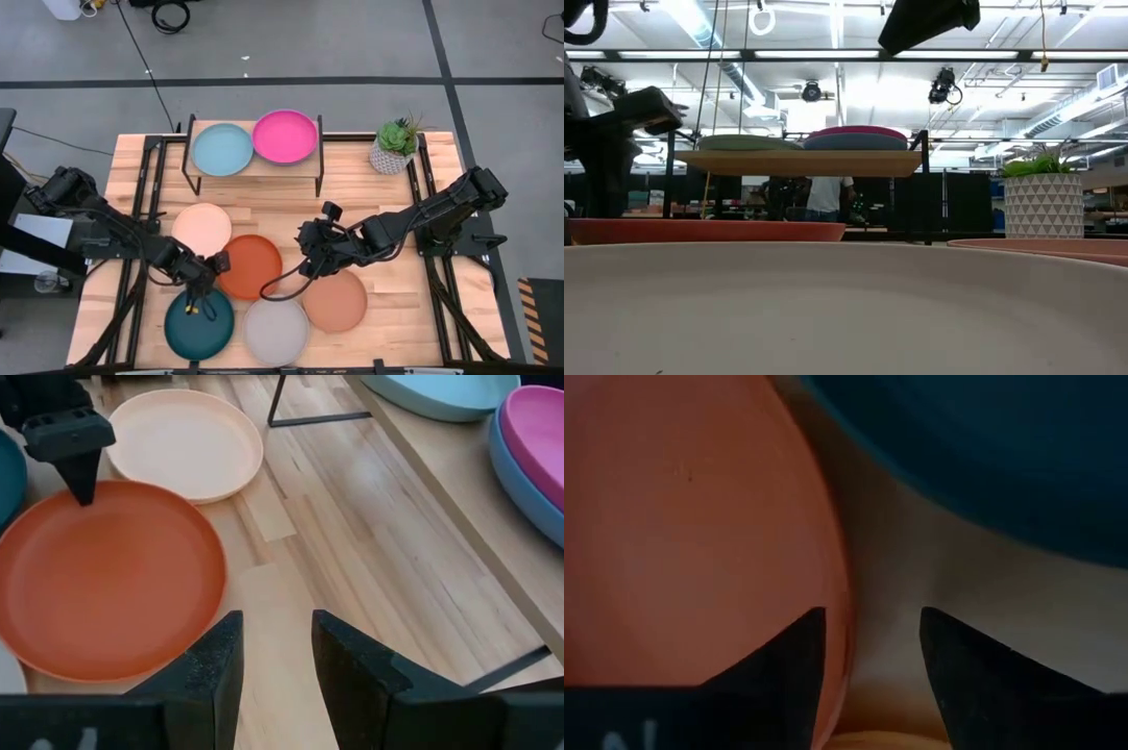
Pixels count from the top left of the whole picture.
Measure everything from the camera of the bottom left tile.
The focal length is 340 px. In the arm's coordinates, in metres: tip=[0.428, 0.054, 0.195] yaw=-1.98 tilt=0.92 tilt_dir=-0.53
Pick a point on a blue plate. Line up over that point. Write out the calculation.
Blue plate: pixel (518, 479)
Spot straight below the gripper: (224, 713)
Offset right in the image ~ 0.178 m
Offset up in the image ~ 0.128 m
Image right, in the arm's axes = (cos(yaw), sin(yaw)) = (cos(-1.98), sin(-1.98)) = (-0.398, -0.917)
Image up, in the arm's axes = (-sin(yaw), cos(yaw)) = (0.917, -0.398)
Move = offset right * image right + offset up * image up = 0.178 * (-0.398, -0.917) + 0.128 * (0.917, -0.398) = (0.047, -0.214) m
Target = tip + move = (0.428, 0.054) + (0.047, -0.214) = (0.475, -0.160) m
Distance to move = sqrt(0.047**2 + (-0.214)**2) = 0.219 m
Lined up already (within 0.02 m)? 0.219 >= 0.02, so no
